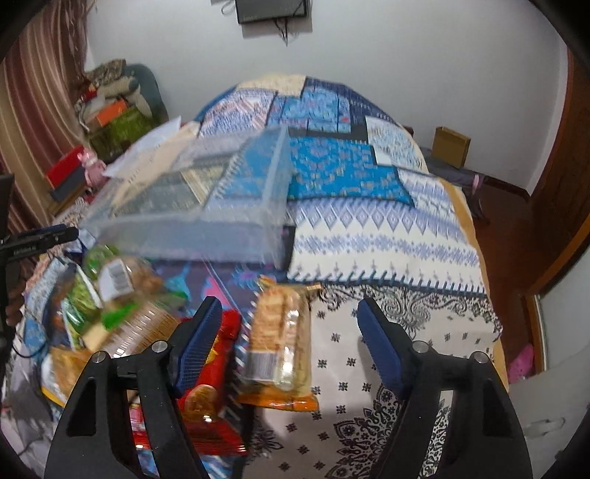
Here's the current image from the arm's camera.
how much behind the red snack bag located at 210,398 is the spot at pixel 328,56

around 84.5 centimeters

